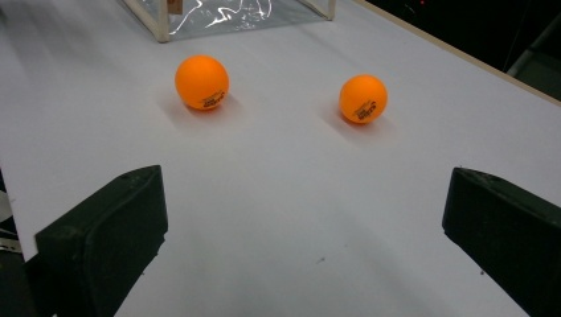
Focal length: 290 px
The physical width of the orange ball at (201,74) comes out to 3.8 centimeters.
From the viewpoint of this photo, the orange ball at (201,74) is 20.5 centimeters away.
